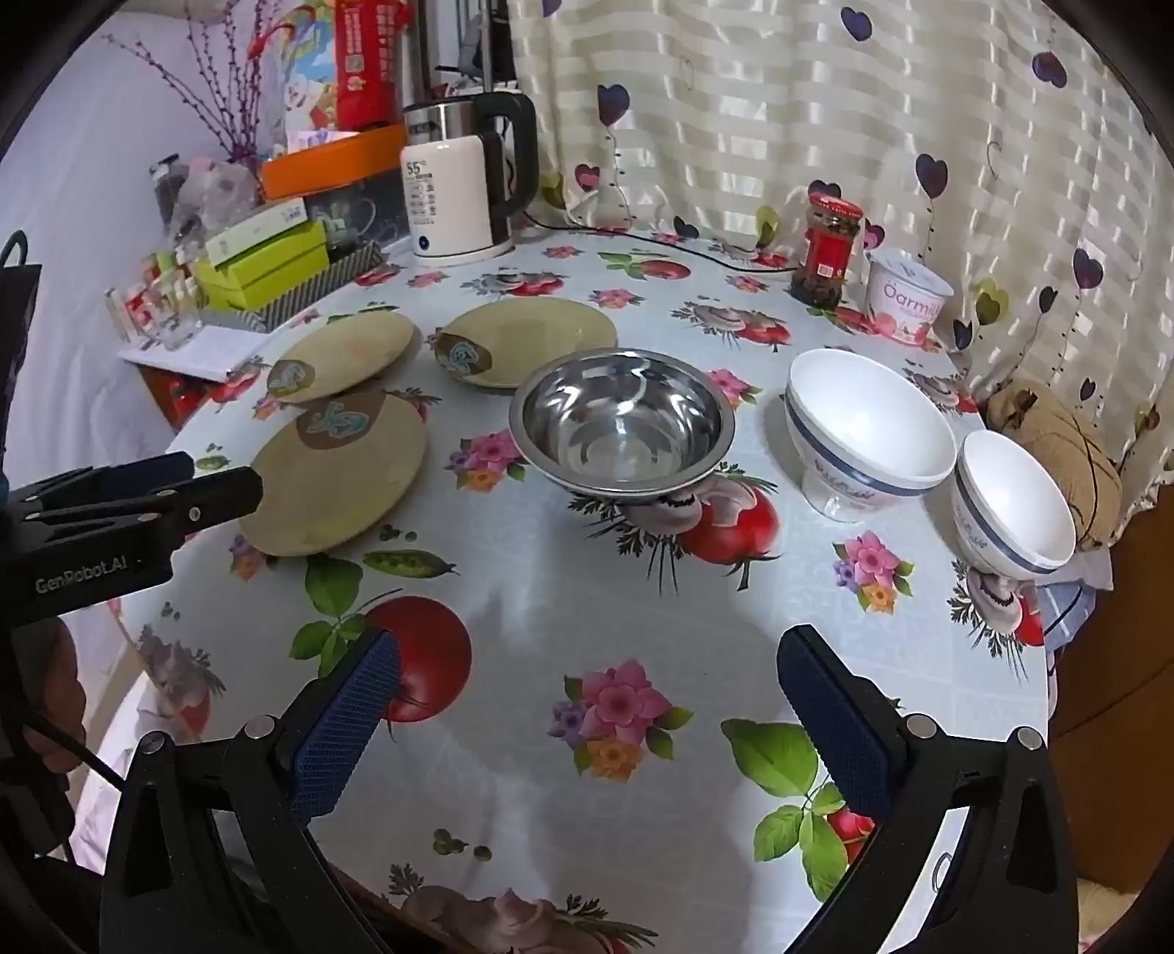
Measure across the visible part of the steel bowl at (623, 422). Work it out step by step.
Physical size ≈ 12.8 cm
Edges: (509, 408), (732, 442)
Size in the image = √((732 − 509)² + (442 − 408)²) = 226 px
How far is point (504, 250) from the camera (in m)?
0.545
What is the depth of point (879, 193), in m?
0.405
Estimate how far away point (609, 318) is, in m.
0.367
